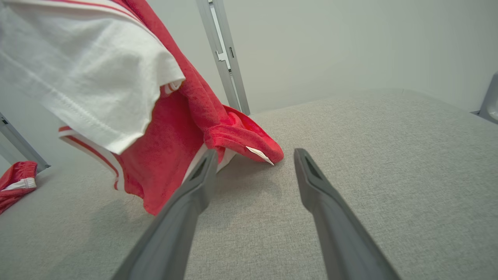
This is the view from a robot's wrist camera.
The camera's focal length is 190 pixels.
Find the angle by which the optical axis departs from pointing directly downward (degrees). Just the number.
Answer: 58
